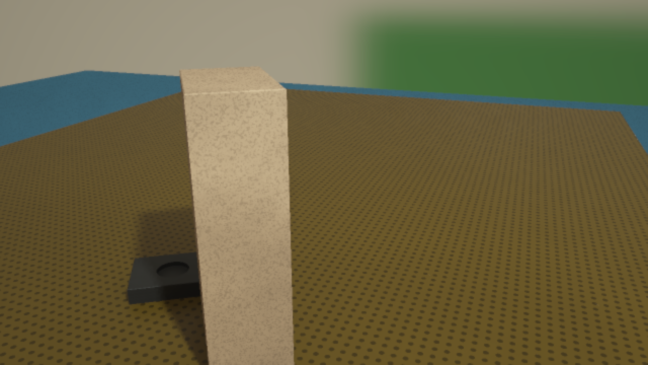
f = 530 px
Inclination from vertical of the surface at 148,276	90°
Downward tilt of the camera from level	20°
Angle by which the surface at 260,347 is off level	90°
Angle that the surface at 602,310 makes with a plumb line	90°
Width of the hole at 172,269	1.2 inches
